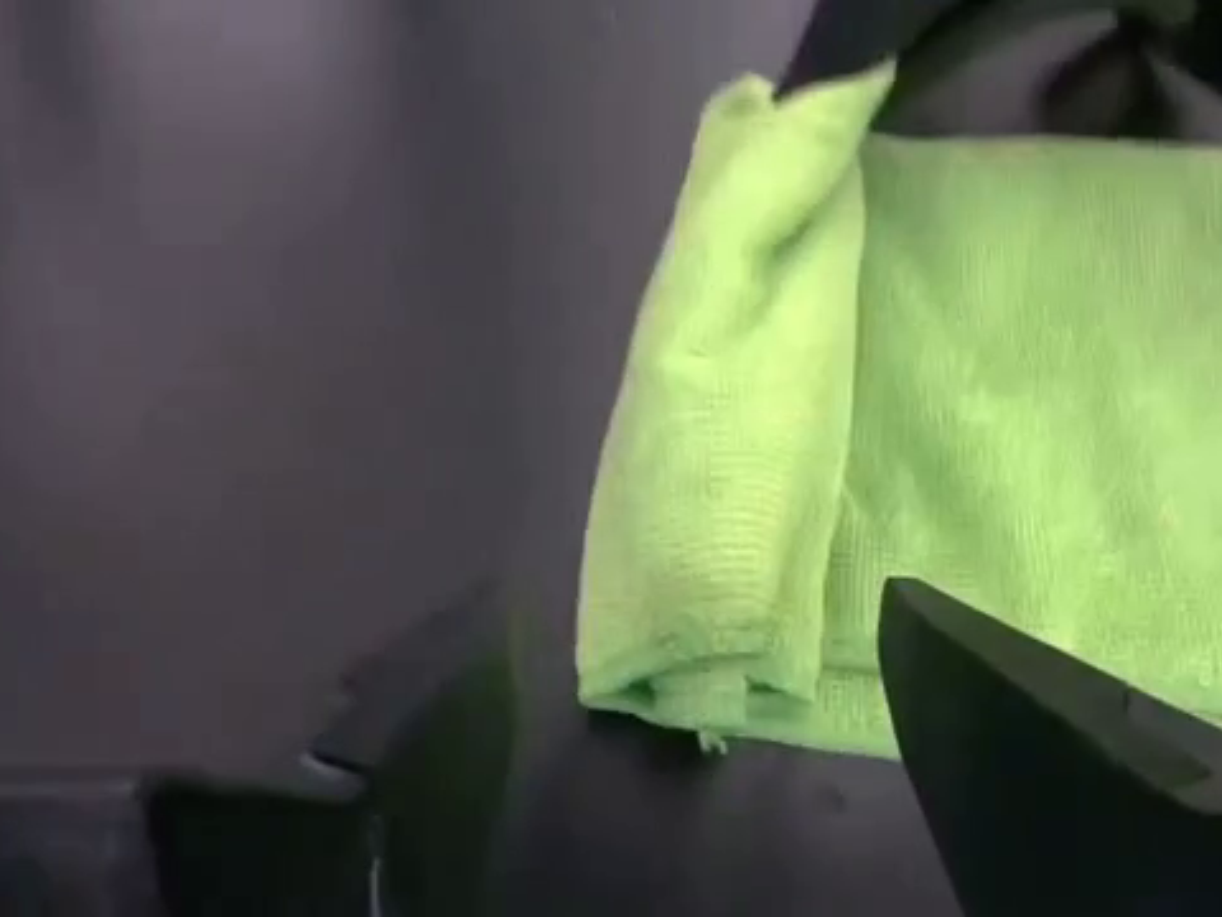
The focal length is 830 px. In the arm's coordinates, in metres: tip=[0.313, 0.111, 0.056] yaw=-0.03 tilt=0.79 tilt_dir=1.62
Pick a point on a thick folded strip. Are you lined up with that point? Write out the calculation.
Thick folded strip: at (734, 459)
Spot straight below the gripper: (710, 648)
Offset right in the picture ~ 0.005 m
Offset up in the picture ~ 0.032 m
Picture right, in the arm's axes = (cos(yaw), sin(yaw)) = (cos(-0.03), sin(-0.03)) = (1.000, -0.030)
Picture up, in the arm's axes = (-sin(yaw), cos(yaw)) = (0.030, 1.000)
Move = offset right * picture right + offset up * picture up = 0.005 * (1.000, -0.030) + 0.032 * (0.030, 1.000) = (0.006, 0.032) m
Target = tip + move = (0.313, 0.111) + (0.006, 0.032) = (0.319, 0.143) m
Distance to move = sqrt(0.006**2 + 0.032**2) = 0.033 m
Lined up (within 0.02 m)? 0.033 >= 0.02, so no
